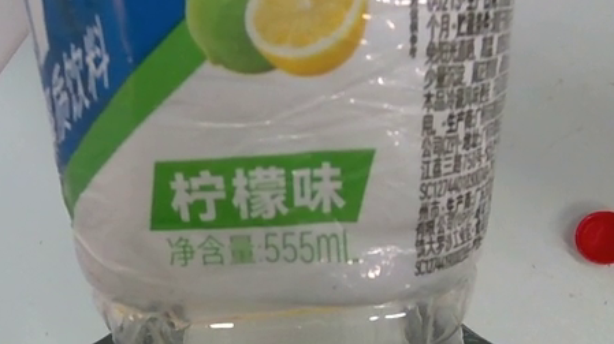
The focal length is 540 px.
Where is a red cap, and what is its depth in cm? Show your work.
Pixel: (605, 234)
Edge pixels: (605, 212), (605, 264)
Size in pixels = 264 − 212 = 52 px
Real size ≈ 3.2 cm
Depth = focal length × real size / size in pixels = 540 × 3.2 / 52 = 33.2 cm
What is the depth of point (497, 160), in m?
0.358
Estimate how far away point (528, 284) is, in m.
0.340
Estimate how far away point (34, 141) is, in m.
0.546
